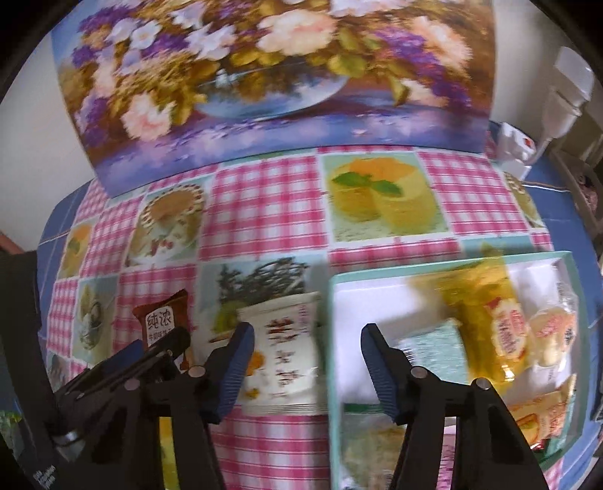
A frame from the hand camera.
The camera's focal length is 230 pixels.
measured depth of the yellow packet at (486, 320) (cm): 11.3
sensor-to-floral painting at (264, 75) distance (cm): 17.9
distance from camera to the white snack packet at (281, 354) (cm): 15.0
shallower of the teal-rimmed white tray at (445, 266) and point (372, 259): teal-rimmed white tray at (445, 266)
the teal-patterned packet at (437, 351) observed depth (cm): 12.7
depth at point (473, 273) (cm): 14.0
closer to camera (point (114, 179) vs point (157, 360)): point (157, 360)
